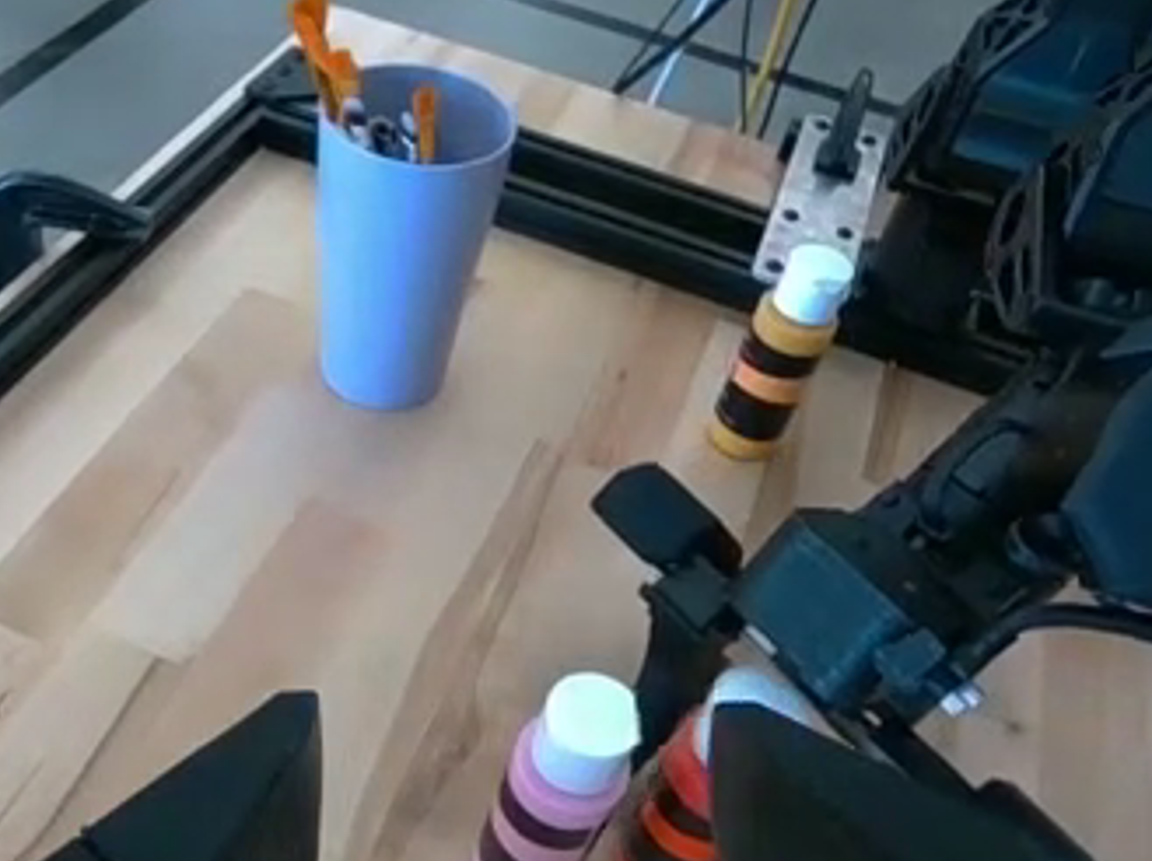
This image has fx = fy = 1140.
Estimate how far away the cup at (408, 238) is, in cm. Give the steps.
Physical size ≈ 6.6 cm
Opposite edges: (320, 238), (484, 238)
Apparent size = 484 - 320 = 164 px
Distance from the camera = focal length · physical size / apparent size = 1140 · 6.6 / 164 = 45.9 cm
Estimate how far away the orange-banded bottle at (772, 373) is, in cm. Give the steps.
Physical size ≈ 10.0 cm
Opposite edges: (737, 456), (827, 247)
Apparent size = √((827 - 737)² + (456 - 247)²) = 228 px
Distance from the camera = focal length · physical size / apparent size = 1140 · 10.0 / 228 = 50.0 cm
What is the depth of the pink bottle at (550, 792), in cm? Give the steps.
Physical size ≈ 2.9 cm
Opposite edges: (510, 772), (604, 819)
Apparent size = √((604 - 510)² + (819 - 772)²) = 105 px
Distance from the camera = focal length · physical size / apparent size = 1140 · 2.9 / 105 = 31.5 cm
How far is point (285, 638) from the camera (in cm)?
42.7
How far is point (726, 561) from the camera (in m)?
0.380
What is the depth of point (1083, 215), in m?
0.322
